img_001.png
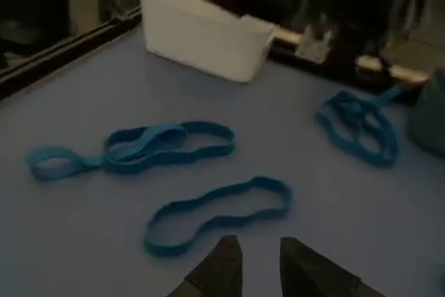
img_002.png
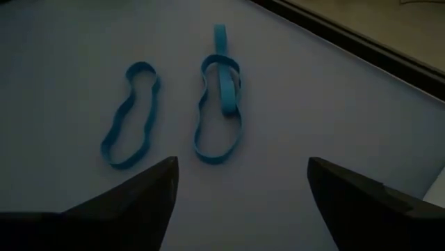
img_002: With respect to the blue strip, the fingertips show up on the right side of the frame.
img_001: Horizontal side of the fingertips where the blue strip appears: left
